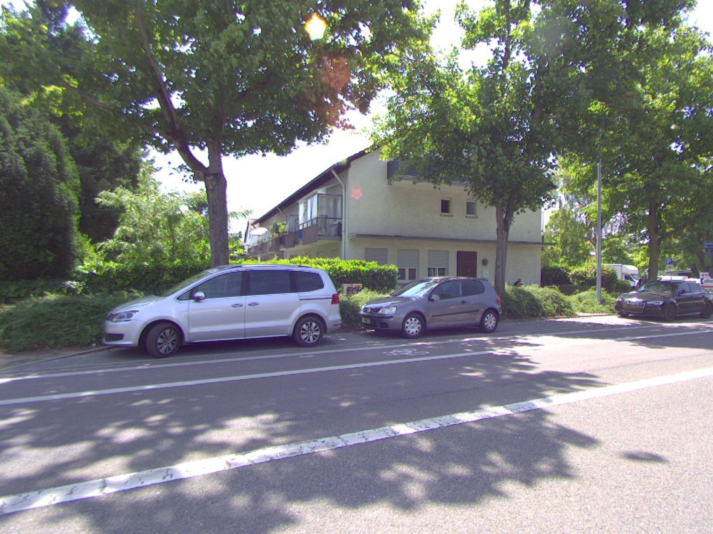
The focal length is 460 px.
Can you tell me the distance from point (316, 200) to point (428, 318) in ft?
57.7

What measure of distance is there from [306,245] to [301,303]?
814 inches

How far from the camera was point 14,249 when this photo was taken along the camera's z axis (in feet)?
41.7

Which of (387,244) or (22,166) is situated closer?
(22,166)

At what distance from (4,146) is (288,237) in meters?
17.1

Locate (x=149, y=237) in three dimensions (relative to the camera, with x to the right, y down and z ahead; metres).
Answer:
(-6.63, -0.92, 15.03)

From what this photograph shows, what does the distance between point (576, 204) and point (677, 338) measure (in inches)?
849

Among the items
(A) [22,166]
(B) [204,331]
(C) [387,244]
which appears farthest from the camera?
(C) [387,244]

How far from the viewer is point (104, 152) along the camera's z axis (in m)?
27.4

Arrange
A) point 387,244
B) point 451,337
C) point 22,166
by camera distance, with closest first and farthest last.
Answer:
point 451,337
point 22,166
point 387,244

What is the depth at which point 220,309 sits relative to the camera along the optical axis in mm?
9041

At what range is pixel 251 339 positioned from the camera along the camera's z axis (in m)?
10.3

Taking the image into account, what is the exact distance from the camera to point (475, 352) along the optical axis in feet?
28.0

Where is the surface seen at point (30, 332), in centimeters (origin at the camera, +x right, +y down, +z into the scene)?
(-645, 125, 930)

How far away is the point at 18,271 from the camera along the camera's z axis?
13.2m

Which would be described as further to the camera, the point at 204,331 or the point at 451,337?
the point at 451,337

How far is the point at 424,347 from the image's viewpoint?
9.24m

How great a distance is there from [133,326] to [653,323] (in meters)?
14.5

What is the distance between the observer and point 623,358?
776cm

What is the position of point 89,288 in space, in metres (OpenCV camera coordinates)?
(-7.75, 0.61, 13.62)

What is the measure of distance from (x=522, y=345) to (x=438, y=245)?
15.6 metres

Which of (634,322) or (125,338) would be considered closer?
(125,338)

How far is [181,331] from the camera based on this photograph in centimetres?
873
